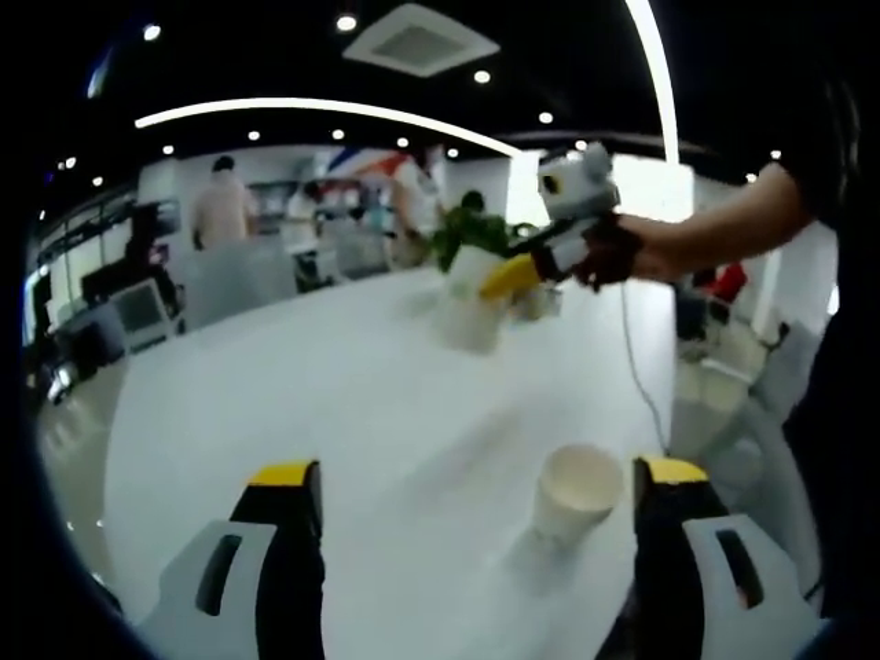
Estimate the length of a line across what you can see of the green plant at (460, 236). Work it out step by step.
Physical size ≈ 21.7 cm
Edge pixels: (430, 245), (505, 224)
Size in the image = √((505 − 430)² + (245 − 224)²) = 78 px
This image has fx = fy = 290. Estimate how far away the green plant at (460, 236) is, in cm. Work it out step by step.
Distance from the camera = focal length × physical size / size in the image = 290 × 21.7 / 78 = 80.7 cm
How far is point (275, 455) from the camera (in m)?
0.31
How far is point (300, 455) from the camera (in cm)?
32.5
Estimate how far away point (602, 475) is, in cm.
20.3
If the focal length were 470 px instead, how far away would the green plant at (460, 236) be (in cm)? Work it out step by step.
Distance from the camera = focal length × physical size / size in the image = 470 × 21.7 / 78 = 130.8 cm
